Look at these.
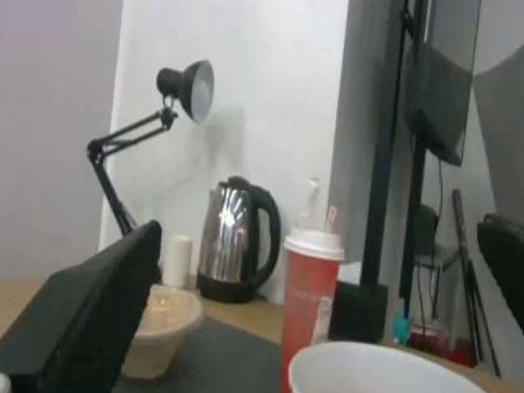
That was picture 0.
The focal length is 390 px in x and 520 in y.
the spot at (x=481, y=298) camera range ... 3.01 m.
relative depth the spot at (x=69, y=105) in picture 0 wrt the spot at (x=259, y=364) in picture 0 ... 0.67 m.
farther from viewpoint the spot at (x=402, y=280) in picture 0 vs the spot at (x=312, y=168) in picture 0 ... The spot at (x=402, y=280) in picture 0.
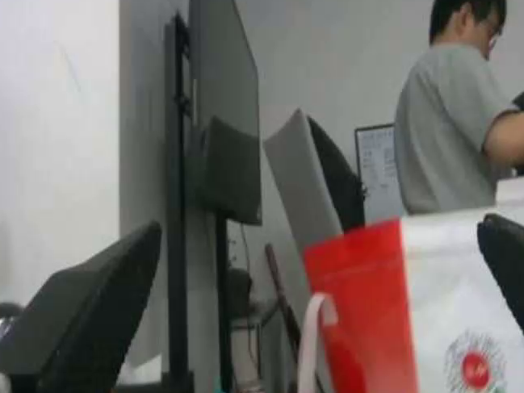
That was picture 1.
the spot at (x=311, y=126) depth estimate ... 1.89 m.
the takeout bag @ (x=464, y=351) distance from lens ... 0.30 m.
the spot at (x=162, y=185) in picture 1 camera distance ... 1.25 m.
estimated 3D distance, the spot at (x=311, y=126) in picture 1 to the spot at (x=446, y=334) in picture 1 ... 1.62 m.
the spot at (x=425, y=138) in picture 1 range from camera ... 1.09 m.
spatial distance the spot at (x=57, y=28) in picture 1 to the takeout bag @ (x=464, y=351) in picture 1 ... 1.11 m.
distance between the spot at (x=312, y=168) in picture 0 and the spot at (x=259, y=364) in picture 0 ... 0.46 m.
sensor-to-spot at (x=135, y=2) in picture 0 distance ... 1.41 m.
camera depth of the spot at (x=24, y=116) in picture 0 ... 1.29 m.
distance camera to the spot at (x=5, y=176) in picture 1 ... 1.04 m.
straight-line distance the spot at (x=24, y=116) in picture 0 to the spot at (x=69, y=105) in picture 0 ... 0.13 m.
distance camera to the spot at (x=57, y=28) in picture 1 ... 1.06 m.
